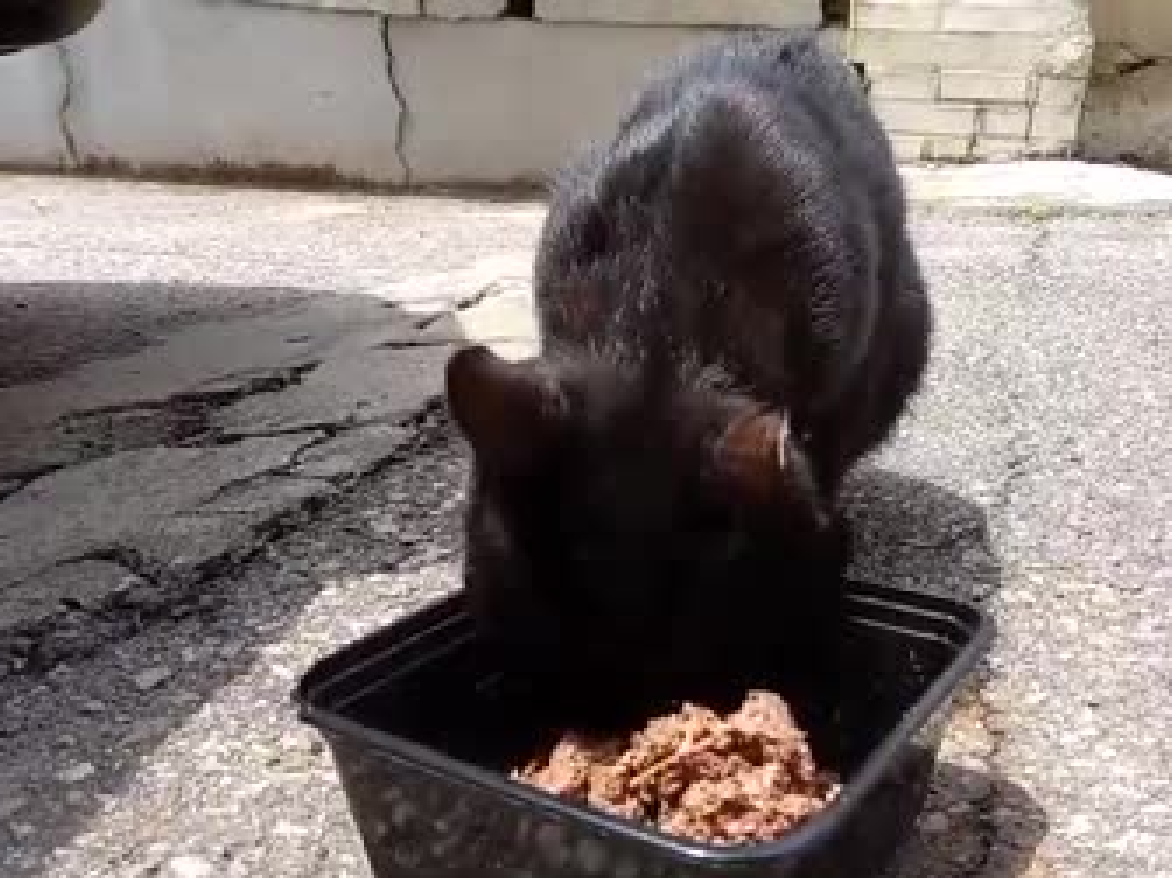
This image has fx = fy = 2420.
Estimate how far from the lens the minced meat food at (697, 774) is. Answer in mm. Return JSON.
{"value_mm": 650}
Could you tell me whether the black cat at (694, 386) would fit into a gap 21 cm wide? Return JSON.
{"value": true}
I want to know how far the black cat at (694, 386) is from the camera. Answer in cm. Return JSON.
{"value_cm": 71.6}
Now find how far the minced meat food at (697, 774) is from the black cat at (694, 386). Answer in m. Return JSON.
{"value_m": 0.125}
